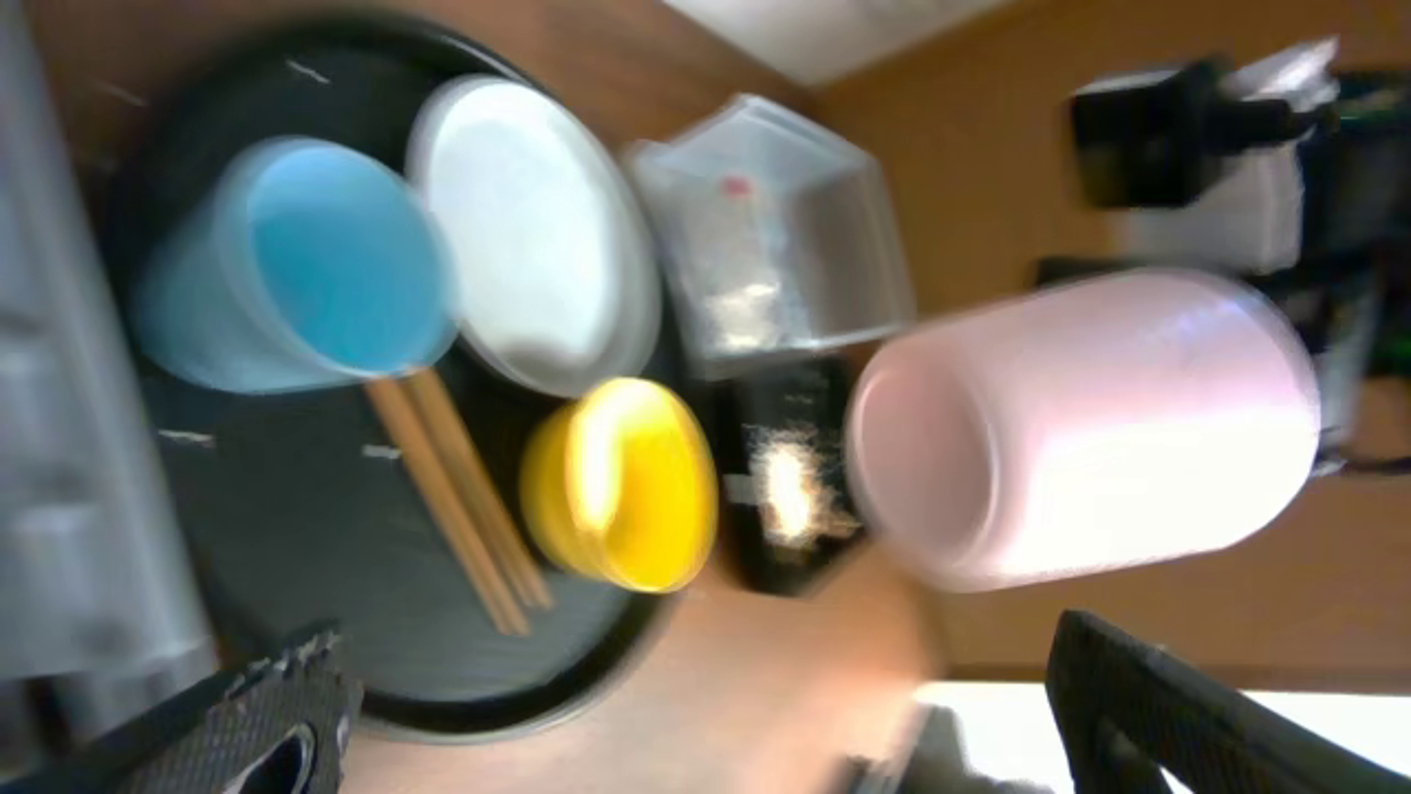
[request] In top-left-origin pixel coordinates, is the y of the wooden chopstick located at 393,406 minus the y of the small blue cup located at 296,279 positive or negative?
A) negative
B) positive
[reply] B
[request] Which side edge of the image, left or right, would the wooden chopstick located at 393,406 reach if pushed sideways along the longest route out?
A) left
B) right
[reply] B
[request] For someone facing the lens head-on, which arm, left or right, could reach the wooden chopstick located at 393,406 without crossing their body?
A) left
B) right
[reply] B
